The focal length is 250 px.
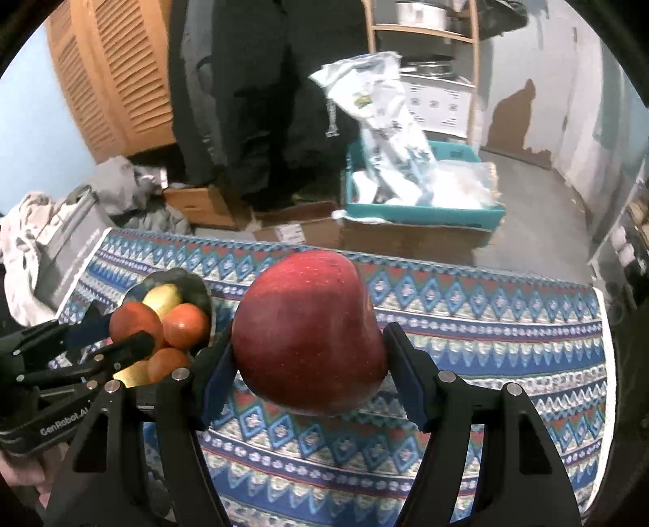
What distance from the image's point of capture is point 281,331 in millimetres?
89

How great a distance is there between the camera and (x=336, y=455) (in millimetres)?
210

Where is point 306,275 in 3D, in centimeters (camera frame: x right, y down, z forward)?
(-0.3, 0.5, 9.7)

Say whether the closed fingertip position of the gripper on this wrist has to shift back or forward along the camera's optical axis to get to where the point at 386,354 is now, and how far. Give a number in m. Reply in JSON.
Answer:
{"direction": "back", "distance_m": 0.027}

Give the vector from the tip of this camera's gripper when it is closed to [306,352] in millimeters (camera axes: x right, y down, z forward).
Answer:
(-4, -3, -42)

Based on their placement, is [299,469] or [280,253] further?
[280,253]

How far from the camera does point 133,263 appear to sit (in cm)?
43.7

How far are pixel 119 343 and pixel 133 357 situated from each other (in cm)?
1.3

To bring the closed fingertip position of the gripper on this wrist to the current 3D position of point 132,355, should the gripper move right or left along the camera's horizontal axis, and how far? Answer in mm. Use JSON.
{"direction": "left", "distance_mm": 119}

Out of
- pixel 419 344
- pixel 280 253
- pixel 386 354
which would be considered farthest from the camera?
pixel 280 253

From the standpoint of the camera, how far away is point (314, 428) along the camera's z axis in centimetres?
23.1

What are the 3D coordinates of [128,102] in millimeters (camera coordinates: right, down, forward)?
(-632, -544, 540)

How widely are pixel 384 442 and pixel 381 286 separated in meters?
0.197

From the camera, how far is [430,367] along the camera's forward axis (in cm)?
7.8

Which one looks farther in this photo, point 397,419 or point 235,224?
point 235,224

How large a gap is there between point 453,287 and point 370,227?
236 millimetres

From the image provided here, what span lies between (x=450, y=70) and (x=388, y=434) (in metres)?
0.876

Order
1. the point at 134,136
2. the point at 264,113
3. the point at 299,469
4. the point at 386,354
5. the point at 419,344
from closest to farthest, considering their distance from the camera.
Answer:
the point at 386,354 < the point at 299,469 < the point at 419,344 < the point at 264,113 < the point at 134,136

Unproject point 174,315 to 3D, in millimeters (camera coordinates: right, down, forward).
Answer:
(-184, 70, 289)

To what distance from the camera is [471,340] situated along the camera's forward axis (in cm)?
26.6

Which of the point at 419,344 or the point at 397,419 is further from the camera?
the point at 419,344

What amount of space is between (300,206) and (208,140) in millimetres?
363

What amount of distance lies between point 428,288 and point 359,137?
45.0cm

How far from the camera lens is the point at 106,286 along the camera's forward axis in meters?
0.413

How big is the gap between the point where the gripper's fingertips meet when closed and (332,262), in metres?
0.045

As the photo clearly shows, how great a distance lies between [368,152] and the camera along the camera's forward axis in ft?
1.567

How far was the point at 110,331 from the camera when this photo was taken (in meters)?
0.139
